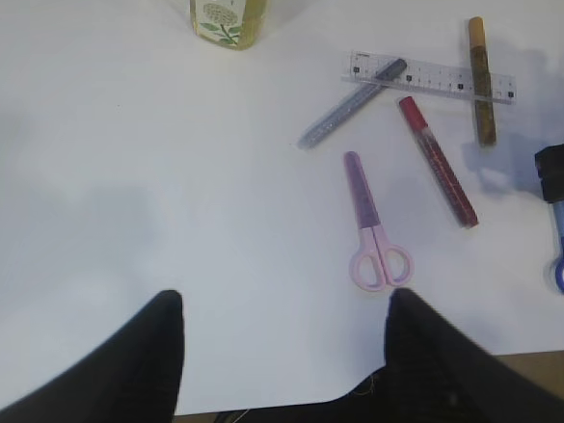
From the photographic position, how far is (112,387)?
0.250 feet

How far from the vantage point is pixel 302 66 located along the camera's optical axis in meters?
0.431

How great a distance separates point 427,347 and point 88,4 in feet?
1.406

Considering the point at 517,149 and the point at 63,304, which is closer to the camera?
the point at 63,304

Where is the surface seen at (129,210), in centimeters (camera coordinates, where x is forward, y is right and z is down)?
(38.3, -12.3, -0.1)

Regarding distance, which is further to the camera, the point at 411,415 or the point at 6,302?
the point at 6,302

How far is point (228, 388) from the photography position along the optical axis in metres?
0.370

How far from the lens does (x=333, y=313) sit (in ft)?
1.288

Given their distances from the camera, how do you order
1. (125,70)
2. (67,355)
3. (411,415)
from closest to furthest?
(411,415) → (67,355) → (125,70)

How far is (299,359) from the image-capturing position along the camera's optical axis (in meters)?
0.382

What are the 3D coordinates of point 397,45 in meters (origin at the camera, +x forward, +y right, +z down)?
(0.450, 0.110, -0.158)

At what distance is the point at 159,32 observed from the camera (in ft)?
1.366

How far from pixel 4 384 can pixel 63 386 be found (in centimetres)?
33.1

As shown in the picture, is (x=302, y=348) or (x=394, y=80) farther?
(x=394, y=80)

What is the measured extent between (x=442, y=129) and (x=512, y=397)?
1.302 ft

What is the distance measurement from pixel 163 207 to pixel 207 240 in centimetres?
4.5

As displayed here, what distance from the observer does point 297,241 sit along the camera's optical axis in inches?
15.72

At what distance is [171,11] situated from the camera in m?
0.422

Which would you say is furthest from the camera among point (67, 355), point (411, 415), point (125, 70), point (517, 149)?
point (517, 149)

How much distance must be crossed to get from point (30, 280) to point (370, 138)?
0.303 metres

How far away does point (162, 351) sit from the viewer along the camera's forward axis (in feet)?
0.330

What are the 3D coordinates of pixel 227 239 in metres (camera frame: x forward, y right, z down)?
(0.390, -0.045, 0.023)

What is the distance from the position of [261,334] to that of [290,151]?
0.156m
